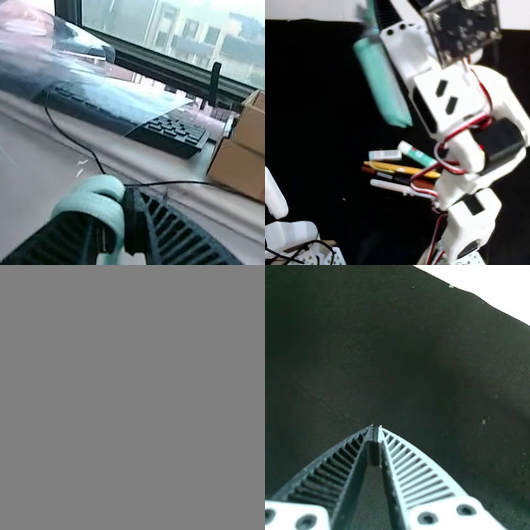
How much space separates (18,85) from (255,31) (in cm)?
38.1

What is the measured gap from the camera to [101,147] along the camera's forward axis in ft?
1.503

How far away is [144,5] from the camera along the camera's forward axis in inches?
27.18

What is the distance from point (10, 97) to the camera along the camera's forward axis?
508 millimetres

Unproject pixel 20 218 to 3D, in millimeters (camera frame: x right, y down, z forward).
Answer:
(-147, 114, 544)

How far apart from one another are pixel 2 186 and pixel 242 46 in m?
0.426

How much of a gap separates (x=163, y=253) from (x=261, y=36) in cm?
60.9

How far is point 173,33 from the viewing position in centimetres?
69.0

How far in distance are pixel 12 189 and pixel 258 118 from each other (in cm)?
33.3

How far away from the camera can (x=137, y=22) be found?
2.307ft

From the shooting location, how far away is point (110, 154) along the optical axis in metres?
0.454

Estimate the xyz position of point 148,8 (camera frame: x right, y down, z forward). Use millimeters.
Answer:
(28, -211, 691)

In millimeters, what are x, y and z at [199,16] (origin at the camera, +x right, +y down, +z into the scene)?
(112, -192, 668)

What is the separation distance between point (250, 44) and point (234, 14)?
54 millimetres

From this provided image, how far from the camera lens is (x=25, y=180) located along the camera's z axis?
1.737 ft

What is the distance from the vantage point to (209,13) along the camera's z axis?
66.2cm

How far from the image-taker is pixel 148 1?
687 millimetres
